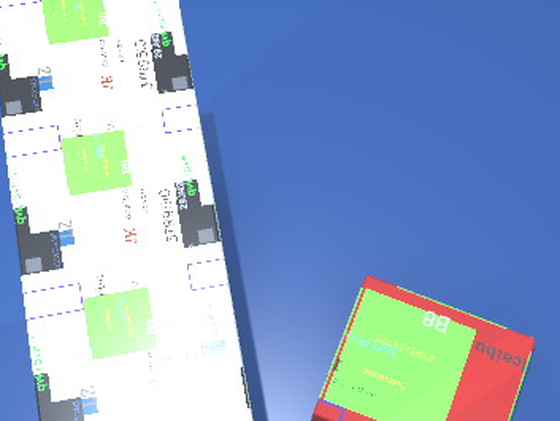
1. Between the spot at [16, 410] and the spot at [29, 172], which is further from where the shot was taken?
the spot at [16, 410]
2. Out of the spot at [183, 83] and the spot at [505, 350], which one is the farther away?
the spot at [505, 350]
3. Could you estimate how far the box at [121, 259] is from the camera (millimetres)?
331 millimeters
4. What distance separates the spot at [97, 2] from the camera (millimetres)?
360 millimeters
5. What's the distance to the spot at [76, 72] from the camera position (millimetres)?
352 millimeters
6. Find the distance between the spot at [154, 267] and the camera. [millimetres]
330 millimeters
